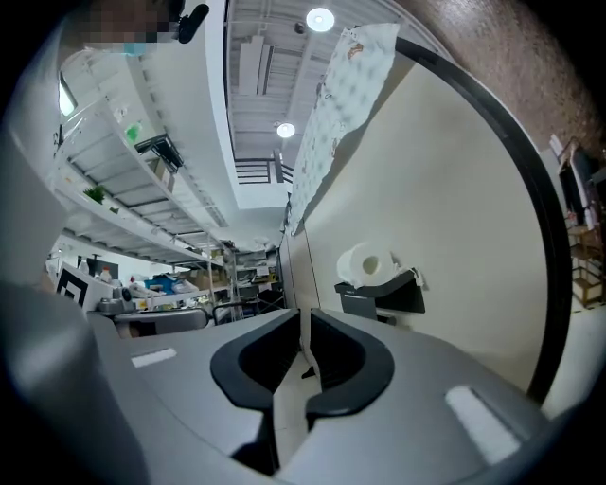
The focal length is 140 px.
[request] depth from camera for pixel (295, 252)
I need it in cm. A rough figure will do. Tell me briefly.
[reply] Pixel (295, 252) sits about 136 cm away.
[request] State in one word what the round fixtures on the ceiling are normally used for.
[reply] Lighting
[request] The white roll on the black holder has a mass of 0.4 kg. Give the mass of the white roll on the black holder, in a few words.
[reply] 0.4 kg
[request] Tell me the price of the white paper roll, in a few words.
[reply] Can't tell from the photo
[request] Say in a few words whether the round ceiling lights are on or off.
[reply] They are on
[request] Which is more close to camera, the roll @ (371, 266) or pixel (331, 304)? Tell me briefly.
[reply] Closer: the roll @ (371, 266)
[request] how about pixel (358, 169), is it farther than 90 cm from the camera
[reply] nope
[request] distance camera pixel (215, 206)
I need it in cm. A rough figure will do. Tell me briefly.
[reply] Close to 280 cm.
